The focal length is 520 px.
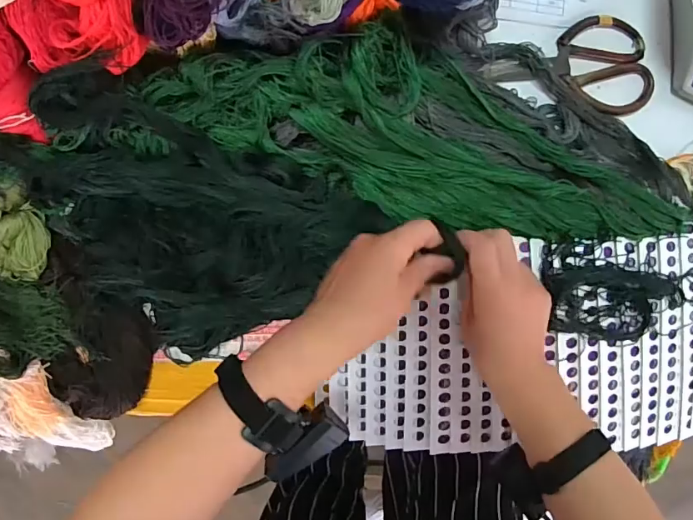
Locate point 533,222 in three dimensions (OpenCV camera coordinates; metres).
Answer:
(0.161, -0.034, 0.422)

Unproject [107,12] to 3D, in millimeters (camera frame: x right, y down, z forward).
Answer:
(-161, -171, 293)

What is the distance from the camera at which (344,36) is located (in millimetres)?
379

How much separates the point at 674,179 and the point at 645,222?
0.052 metres

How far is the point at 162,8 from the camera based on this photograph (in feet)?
0.951

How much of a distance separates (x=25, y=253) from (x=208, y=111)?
235 millimetres

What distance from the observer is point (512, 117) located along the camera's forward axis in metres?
0.426

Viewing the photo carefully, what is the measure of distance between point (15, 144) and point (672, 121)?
0.640 m

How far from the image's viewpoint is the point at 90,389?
472mm

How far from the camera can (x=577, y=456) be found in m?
0.344

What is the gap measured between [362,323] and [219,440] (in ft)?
0.424

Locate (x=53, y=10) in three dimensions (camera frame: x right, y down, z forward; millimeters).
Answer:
(-211, -185, 296)

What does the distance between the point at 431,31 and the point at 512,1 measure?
9.2cm

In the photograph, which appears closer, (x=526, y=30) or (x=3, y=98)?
(x=3, y=98)

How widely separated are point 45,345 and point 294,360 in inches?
11.70

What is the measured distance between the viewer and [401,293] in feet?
1.261

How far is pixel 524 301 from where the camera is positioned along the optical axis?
0.388 m

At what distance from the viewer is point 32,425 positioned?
1.519 ft

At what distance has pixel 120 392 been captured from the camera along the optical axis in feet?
1.569
